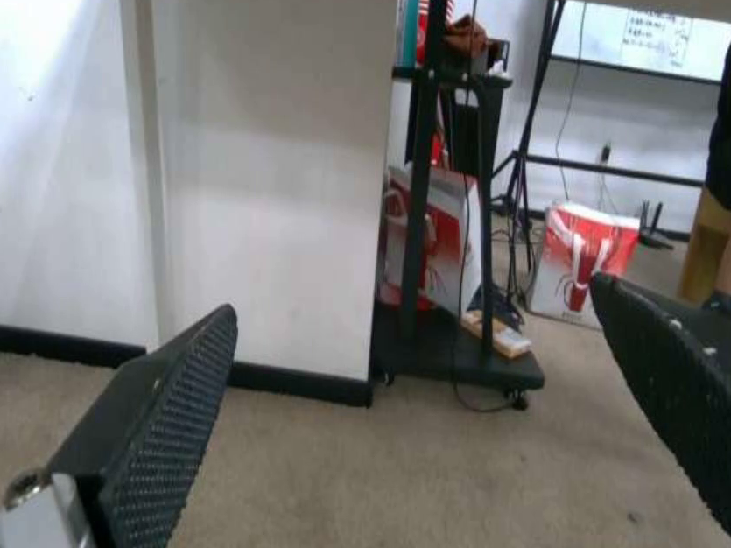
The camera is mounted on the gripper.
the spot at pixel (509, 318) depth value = 123.7 cm
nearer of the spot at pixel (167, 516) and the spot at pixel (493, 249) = the spot at pixel (167, 516)
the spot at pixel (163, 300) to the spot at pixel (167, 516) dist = 85.9 cm
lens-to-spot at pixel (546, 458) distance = 88.9 cm
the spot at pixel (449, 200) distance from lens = 101.0 cm
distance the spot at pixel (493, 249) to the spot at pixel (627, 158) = 146.1 cm
